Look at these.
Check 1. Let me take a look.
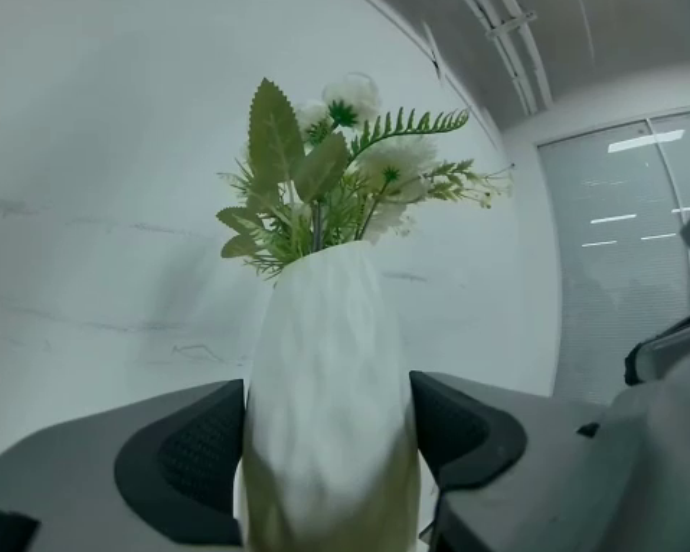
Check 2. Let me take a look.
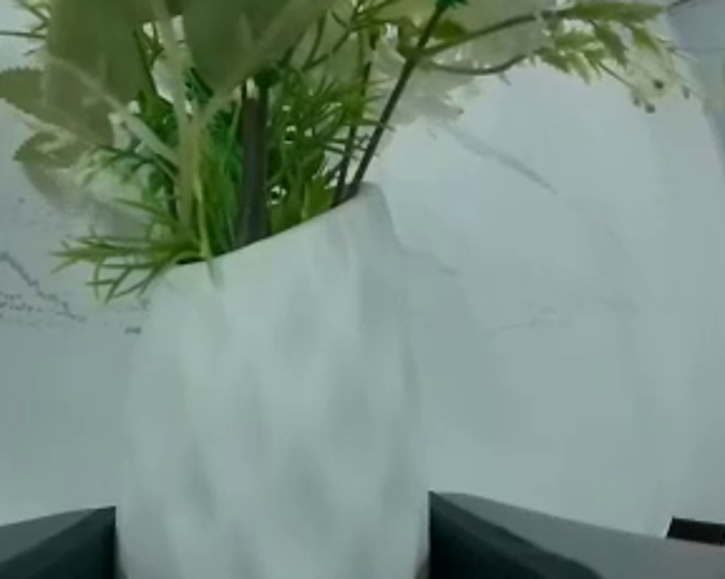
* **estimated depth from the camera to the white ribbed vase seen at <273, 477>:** 58mm
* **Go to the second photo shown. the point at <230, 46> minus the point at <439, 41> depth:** -23mm
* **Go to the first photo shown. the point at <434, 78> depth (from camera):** 830mm
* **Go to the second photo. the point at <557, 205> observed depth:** 413mm
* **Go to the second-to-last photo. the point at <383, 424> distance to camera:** 66mm
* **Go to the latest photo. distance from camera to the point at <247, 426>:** 59mm
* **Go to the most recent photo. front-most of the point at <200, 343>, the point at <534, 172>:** the point at <200, 343>
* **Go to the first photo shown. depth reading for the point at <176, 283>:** 209mm
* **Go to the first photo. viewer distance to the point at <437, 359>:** 530mm
